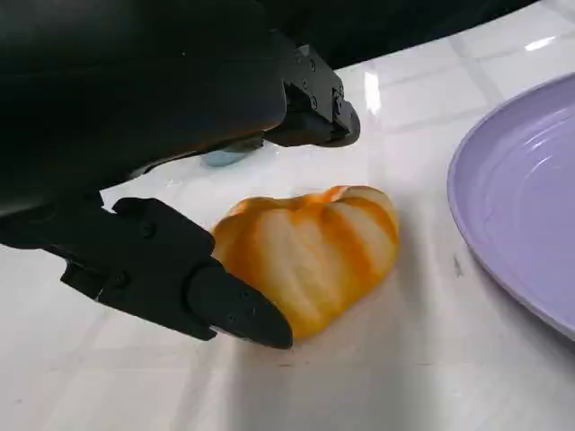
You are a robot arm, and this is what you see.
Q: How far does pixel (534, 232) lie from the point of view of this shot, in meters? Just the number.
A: 0.154
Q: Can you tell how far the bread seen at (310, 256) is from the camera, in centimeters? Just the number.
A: 14.8
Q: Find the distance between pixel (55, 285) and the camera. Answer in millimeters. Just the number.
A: 284
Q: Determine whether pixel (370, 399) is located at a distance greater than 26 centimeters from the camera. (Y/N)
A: N.
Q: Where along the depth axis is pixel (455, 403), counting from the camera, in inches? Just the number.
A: 4.9
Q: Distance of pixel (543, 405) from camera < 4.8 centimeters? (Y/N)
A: N.
